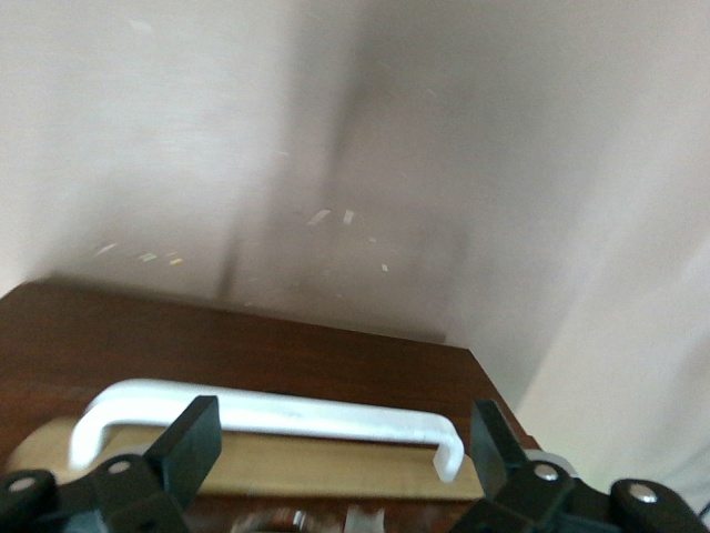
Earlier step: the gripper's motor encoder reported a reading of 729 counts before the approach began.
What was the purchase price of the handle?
The purchase price of the handle cannot be determined from the photo.

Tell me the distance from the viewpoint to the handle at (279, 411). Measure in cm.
19.0 centimeters

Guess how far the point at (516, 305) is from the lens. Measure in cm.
37.1 centimeters

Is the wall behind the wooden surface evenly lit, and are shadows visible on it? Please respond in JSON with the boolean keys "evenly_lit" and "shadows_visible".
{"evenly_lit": false, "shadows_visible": true}

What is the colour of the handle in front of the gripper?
White

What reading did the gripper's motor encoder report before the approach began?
729 counts

